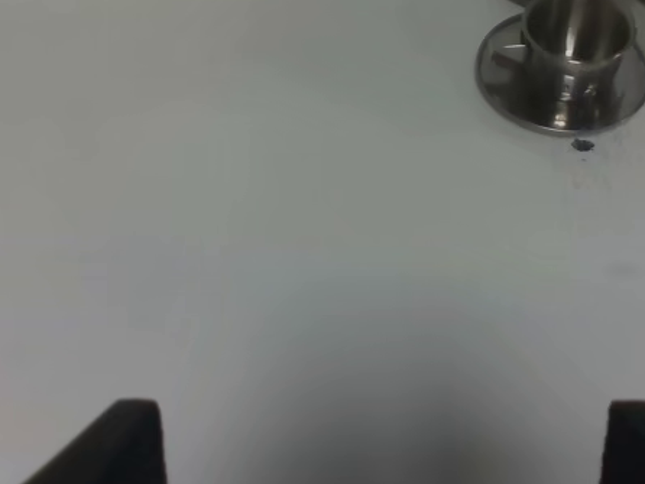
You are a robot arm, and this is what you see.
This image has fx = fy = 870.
Which of the two, the point at (576, 149) or the point at (294, 477), is further from the camera?
A. the point at (294, 477)
B. the point at (576, 149)
B.
What's the distance from my viewpoint to the point at (339, 246)?
A. 41.8 cm
B. 87.2 cm
C. 20.0 cm
A.
Determine the distance from the point at (544, 117) to the point at (518, 294).
A. 10.3 cm
B. 16.4 cm
A.
Range to the point at (113, 348)?
A. 76.8 cm
B. 39.3 cm
B.
